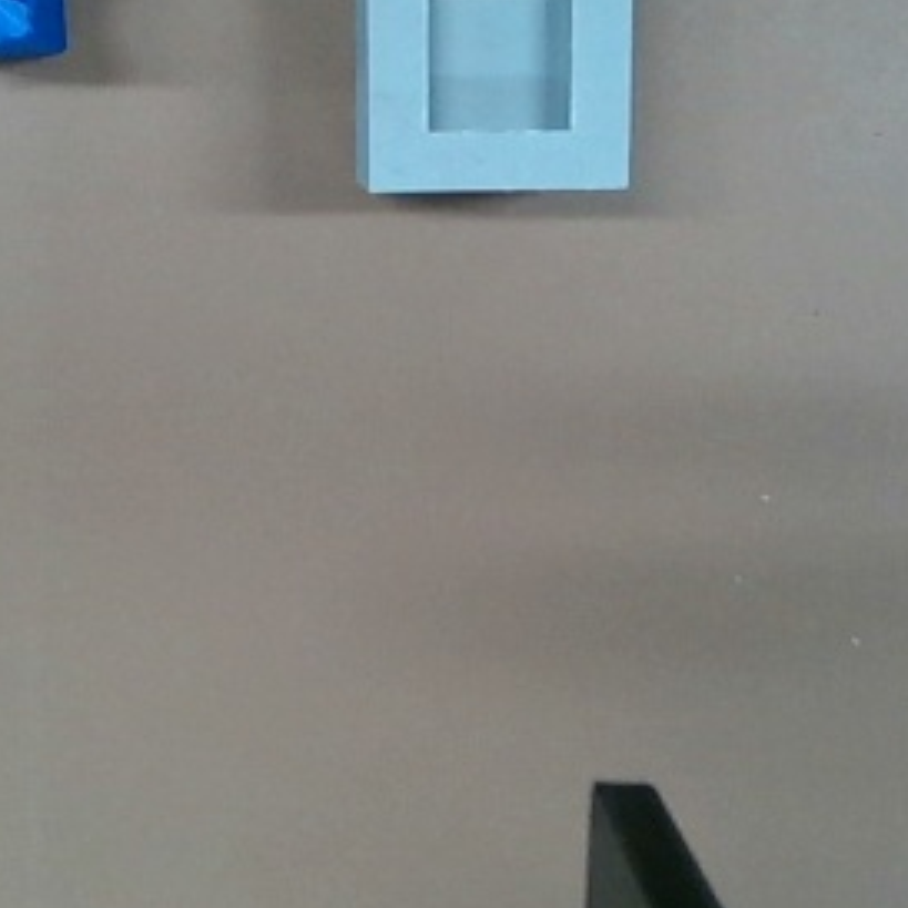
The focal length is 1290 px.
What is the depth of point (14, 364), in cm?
52.3
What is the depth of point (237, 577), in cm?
54.2
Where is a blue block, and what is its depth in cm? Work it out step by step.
Pixel: (497, 21)
Opposite edges: (360, 56), (630, 56)
Size in the image = 630 - 360 = 270 px
True size: about 9.3 cm
Depth = focal length * true size / size in the image = 1290 * 9.3 / 270 = 44.4 cm
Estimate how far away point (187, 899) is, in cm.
56.4
